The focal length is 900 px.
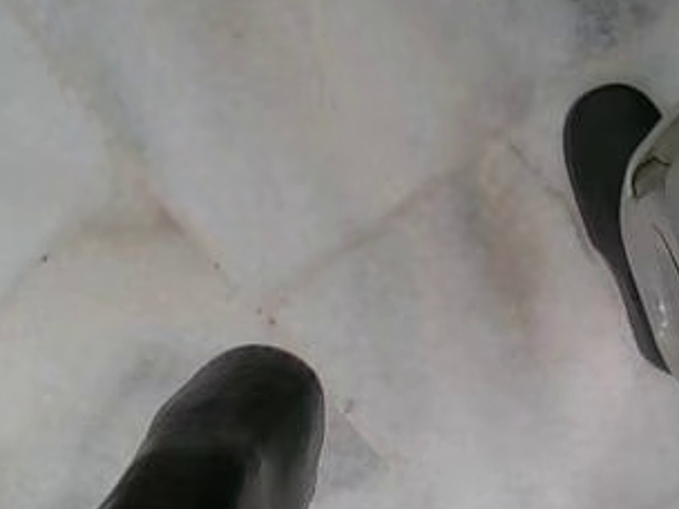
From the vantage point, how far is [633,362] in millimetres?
581

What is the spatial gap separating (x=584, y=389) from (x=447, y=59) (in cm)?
23.1

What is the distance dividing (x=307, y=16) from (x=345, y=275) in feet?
0.529

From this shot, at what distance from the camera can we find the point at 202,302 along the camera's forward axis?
618mm

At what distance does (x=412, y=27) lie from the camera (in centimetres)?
57.7

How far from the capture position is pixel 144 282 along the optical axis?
62.2 centimetres

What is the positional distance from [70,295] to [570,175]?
1.105 ft

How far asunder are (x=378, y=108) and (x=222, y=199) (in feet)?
0.382

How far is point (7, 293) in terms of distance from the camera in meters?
0.637

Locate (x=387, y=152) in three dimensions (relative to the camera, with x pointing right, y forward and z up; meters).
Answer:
(0.031, 0.589, 0.063)

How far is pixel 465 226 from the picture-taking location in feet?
1.926

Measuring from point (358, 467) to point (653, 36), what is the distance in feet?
1.114

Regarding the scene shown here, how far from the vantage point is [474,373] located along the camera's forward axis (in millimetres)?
598

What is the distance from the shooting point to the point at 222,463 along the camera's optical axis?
2.92 inches

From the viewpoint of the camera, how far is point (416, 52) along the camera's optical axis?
57.8 centimetres

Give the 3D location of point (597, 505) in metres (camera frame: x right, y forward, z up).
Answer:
(0.176, 0.596, -0.173)

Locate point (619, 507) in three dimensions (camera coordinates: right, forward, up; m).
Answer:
(0.192, 0.594, -0.174)

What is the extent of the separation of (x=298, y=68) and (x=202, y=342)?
0.621 feet
